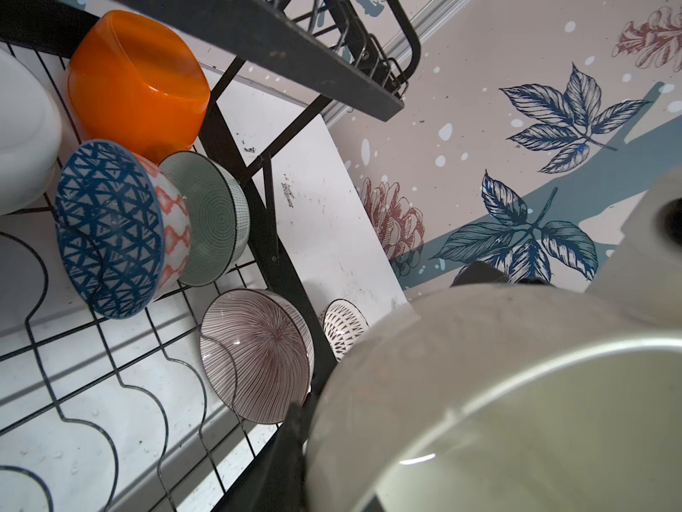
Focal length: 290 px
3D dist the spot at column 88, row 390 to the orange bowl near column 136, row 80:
9.0 in
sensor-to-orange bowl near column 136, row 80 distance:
8.5 in
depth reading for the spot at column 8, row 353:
6.6 in
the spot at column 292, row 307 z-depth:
9.7 in
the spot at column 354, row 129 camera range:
31.3 in
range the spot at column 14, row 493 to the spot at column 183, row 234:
6.8 in
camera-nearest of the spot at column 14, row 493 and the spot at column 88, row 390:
the spot at column 14, row 493
